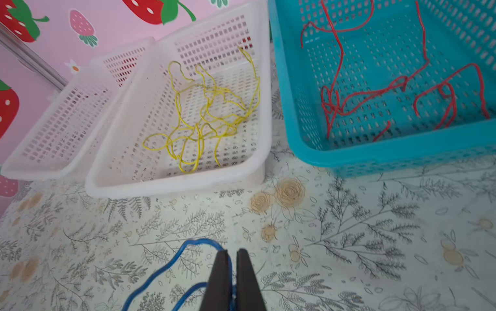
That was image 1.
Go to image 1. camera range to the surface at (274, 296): 24.6 cm
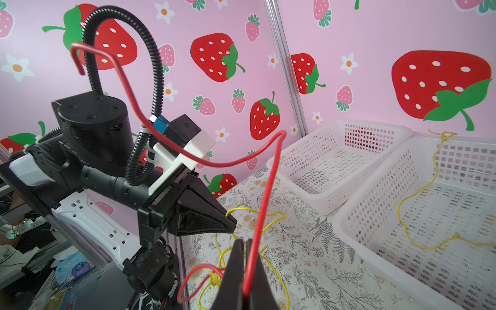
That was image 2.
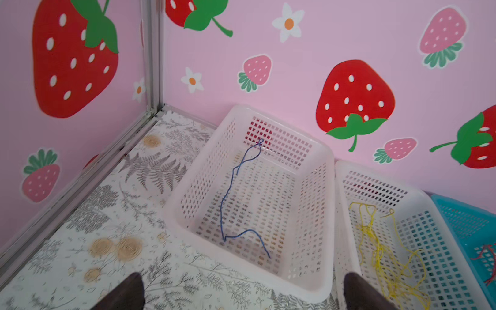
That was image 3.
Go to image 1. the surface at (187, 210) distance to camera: 33.6 cm
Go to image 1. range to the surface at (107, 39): 56.3 cm
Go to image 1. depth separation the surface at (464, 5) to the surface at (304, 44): 13.4 cm
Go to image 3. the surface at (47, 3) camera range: 27.0 cm
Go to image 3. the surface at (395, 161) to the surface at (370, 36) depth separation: 14.3 cm
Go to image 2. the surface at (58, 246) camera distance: 88.9 cm
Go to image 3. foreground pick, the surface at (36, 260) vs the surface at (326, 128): The surface at (36, 260)
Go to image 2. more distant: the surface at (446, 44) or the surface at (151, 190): The surface at (446, 44)
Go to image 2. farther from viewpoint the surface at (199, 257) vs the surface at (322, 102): The surface at (322, 102)
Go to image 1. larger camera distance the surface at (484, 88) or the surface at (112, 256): The surface at (112, 256)
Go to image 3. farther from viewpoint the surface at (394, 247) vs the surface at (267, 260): The surface at (394, 247)
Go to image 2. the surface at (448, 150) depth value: 38.8 cm
